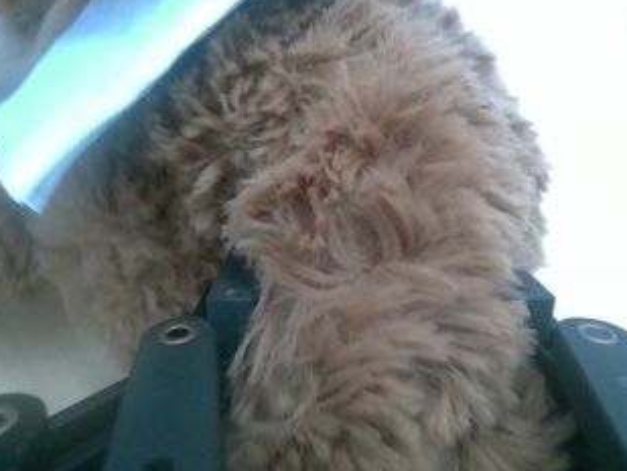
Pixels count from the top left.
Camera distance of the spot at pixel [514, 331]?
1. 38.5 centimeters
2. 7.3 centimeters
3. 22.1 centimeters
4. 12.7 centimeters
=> 2
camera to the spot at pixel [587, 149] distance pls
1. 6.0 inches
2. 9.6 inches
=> 2
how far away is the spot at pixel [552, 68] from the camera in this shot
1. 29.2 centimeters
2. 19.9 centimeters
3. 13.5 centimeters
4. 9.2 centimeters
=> 1
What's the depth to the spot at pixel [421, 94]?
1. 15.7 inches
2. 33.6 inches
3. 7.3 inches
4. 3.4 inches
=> 4
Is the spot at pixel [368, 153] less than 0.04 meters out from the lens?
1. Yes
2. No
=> 2
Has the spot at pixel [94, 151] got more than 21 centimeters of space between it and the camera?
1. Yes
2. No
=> 2
